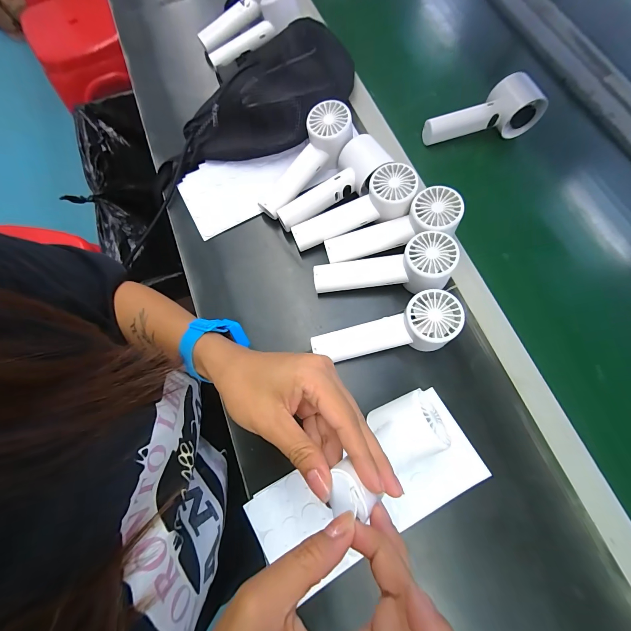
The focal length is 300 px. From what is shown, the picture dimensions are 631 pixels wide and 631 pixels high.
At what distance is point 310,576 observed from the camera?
14.0cm

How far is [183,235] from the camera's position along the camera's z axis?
0.40 metres

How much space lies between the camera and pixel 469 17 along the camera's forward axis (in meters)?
0.53

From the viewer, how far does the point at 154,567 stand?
185 mm

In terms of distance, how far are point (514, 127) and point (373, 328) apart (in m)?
0.36

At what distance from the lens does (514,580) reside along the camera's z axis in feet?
0.90

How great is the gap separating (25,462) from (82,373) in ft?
0.17

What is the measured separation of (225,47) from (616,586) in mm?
796

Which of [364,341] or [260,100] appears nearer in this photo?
[364,341]

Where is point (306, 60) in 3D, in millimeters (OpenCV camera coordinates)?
(-13, -353, 418)

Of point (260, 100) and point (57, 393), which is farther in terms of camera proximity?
point (260, 100)

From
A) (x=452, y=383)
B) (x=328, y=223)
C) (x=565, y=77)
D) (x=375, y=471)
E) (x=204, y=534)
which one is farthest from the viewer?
(x=565, y=77)

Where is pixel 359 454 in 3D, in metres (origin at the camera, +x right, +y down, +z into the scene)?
(0.025, 0.080, 0.173)

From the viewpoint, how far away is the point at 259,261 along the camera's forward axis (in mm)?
386

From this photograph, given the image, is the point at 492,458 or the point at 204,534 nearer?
the point at 204,534

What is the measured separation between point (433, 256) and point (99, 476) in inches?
12.70

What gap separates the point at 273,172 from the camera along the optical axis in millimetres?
410

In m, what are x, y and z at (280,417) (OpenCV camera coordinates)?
(-0.022, 0.063, 0.187)

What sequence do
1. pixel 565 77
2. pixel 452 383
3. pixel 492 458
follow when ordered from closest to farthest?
1. pixel 492 458
2. pixel 452 383
3. pixel 565 77

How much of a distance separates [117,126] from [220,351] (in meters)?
0.76

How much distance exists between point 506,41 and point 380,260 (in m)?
0.49

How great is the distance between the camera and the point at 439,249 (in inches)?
12.46

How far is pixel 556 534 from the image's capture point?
0.926 feet
